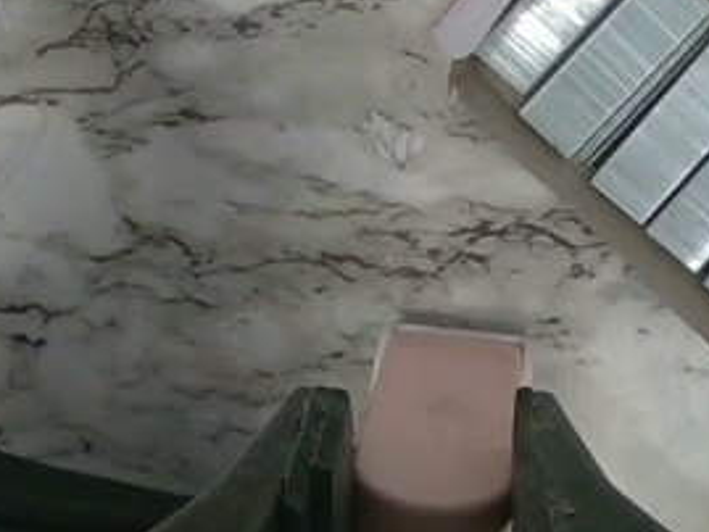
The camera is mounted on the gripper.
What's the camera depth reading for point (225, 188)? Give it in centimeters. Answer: From where the picture was taken, point (225, 188) is about 21.4 centimeters away.
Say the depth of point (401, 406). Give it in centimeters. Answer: The distance between the lens and point (401, 406) is 16.6 centimeters.
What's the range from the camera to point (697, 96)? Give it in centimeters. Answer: The distance between the lens and point (697, 96) is 18.6 centimeters.
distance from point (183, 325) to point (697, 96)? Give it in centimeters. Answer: A string stretched from point (183, 325) to point (697, 96) would measure 10.5 centimeters.
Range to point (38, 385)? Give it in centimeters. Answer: The camera depth at point (38, 385) is 23.4 centimeters.
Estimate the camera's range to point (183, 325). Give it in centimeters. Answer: In camera coordinates, point (183, 325) has a depth of 22.4 centimeters.
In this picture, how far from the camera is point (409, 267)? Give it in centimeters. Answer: The z-distance from the camera to point (409, 267) is 21.2 centimeters.
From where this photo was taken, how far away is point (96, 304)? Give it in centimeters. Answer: The photo places point (96, 304) at a depth of 22.6 centimeters.
